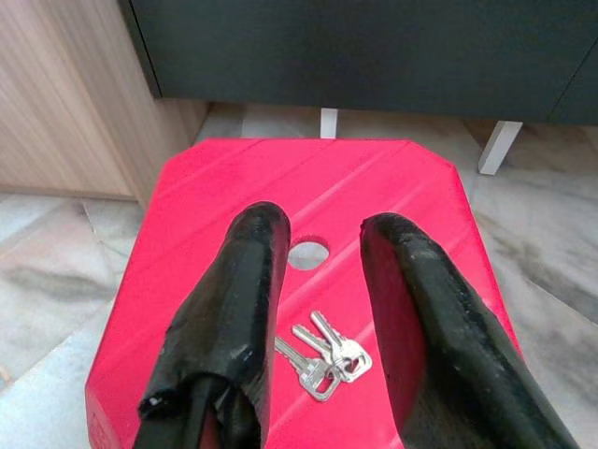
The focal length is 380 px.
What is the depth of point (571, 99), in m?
0.67
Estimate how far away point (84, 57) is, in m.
0.57
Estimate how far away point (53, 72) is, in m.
0.57
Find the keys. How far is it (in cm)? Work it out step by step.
Location: (323, 358)
Edges: (302, 325), (344, 382)
Span in pixels = sqrt((344 - 302)^2 + (382 - 325)^2) = 71 px
Real span: about 4.0 cm
Depth = focal length * real span / span in pixels = 380 * 4.0 / 71 = 21.4 cm
